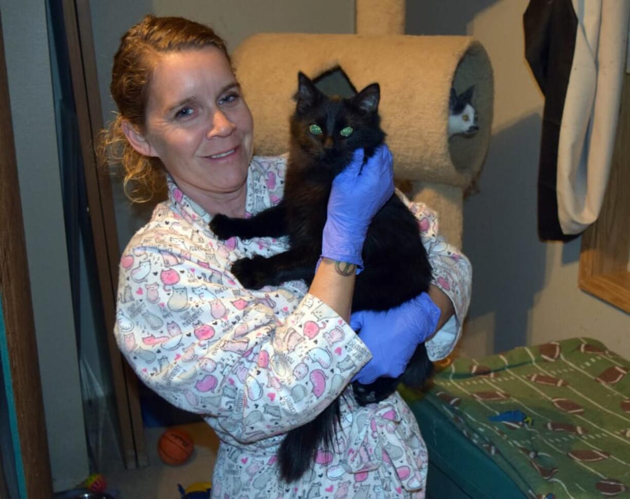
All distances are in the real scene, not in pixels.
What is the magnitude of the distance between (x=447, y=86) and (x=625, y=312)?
95 cm

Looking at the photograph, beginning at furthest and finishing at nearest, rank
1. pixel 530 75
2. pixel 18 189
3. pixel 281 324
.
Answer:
pixel 530 75
pixel 18 189
pixel 281 324

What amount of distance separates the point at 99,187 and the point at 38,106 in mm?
356

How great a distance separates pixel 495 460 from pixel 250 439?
0.81 meters

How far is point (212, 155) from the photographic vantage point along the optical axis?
1.27m

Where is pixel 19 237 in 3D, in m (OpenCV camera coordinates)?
(-0.86, -0.04, 1.88)

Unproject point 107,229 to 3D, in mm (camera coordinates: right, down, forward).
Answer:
(-805, -76, 2490)

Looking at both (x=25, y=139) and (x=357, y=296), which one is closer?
(x=357, y=296)

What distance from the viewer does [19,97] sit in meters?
2.29

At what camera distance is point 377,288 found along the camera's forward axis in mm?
1418

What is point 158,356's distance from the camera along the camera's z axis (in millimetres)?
1104

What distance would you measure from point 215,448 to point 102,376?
0.67m

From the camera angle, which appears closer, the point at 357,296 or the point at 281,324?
the point at 281,324

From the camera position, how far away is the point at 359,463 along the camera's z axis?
1.27m

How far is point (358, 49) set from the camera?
7.35 ft

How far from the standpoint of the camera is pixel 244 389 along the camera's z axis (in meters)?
1.07

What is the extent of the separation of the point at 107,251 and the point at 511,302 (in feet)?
5.61

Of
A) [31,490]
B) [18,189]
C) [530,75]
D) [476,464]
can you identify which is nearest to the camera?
[31,490]

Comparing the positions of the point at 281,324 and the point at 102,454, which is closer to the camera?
the point at 281,324

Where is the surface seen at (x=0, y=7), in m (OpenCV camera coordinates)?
(-1.07, -0.82, 2.20)

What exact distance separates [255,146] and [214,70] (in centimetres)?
111

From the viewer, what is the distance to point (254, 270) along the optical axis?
128cm

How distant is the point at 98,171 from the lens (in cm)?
244
